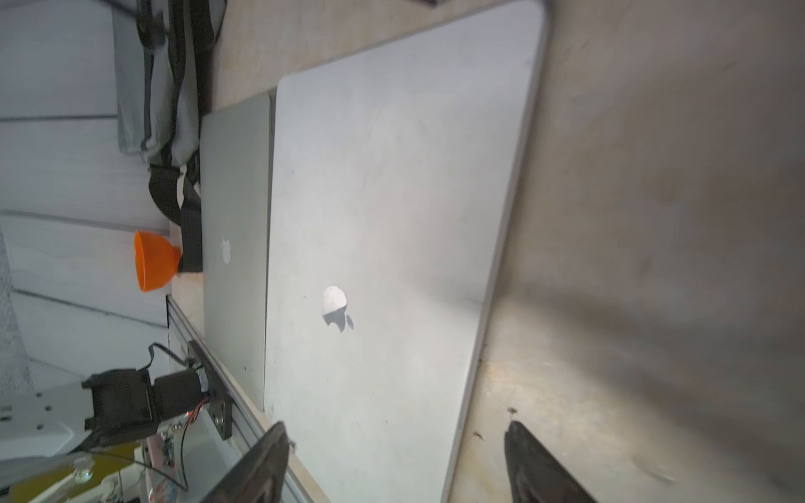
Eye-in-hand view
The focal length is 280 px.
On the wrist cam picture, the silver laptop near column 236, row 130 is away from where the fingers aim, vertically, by 7.2 cm up.
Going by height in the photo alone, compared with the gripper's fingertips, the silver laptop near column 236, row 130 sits higher.
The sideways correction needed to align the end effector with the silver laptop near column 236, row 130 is 16.6 cm left.
